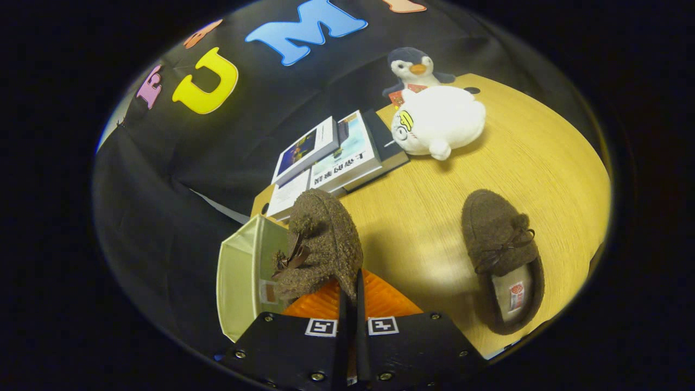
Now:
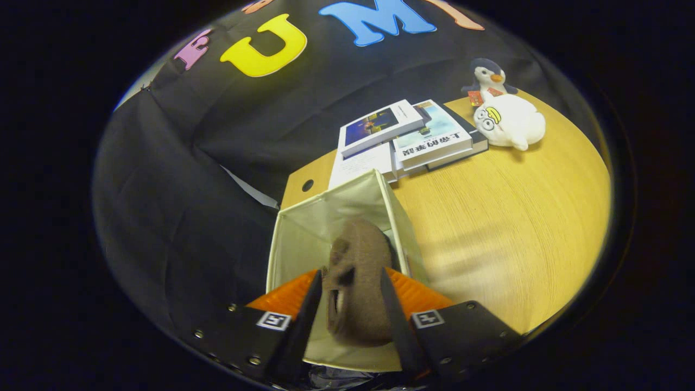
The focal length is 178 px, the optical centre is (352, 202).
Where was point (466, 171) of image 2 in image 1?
[380, 191]
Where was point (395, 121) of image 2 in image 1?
[313, 147]
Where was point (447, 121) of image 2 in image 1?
[360, 137]
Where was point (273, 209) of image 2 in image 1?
hidden
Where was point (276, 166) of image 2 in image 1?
[243, 190]
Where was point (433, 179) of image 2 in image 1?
[349, 202]
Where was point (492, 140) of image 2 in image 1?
[409, 150]
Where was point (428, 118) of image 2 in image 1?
[345, 136]
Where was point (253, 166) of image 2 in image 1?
[224, 191]
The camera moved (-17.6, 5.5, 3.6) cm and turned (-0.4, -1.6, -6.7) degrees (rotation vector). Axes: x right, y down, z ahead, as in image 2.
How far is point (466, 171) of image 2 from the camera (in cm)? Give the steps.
Same point in image 1: (380, 191)
Lens distortion: too large to triangulate
Depth ≈ 32.2 cm
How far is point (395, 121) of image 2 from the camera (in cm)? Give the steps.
Same point in image 1: (313, 147)
Lens distortion: too large to triangulate
Depth ≈ 39.7 cm
